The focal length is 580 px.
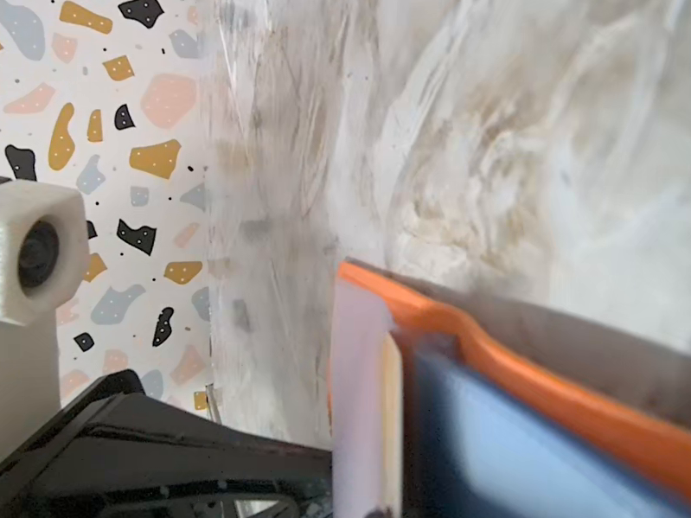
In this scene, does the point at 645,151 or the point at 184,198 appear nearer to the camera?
the point at 645,151

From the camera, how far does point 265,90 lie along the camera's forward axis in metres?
0.270

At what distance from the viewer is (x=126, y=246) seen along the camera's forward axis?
0.672m

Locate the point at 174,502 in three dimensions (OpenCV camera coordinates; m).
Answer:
(-0.046, 0.062, 0.171)

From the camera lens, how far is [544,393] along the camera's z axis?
0.078 meters

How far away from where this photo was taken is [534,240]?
0.277ft

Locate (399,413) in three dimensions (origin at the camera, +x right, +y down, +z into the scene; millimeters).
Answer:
(10, 25, 102)

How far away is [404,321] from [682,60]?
2.93 inches

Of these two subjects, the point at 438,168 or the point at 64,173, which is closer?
the point at 438,168

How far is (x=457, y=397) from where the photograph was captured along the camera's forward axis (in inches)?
3.50

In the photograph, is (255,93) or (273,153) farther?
(255,93)

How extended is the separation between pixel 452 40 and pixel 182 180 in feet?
2.000

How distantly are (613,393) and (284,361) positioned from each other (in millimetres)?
209

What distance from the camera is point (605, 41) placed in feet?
0.220

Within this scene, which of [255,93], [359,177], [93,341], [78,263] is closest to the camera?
[359,177]

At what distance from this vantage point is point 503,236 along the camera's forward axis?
0.093 m

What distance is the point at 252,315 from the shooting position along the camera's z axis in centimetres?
35.2

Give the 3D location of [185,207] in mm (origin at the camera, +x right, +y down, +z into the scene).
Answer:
(-179, -58, 681)

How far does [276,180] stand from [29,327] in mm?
112

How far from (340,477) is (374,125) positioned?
0.084 meters

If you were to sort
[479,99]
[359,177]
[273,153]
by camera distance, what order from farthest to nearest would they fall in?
[273,153] → [359,177] → [479,99]

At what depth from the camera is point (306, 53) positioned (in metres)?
0.200

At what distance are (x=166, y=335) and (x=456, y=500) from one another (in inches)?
25.49
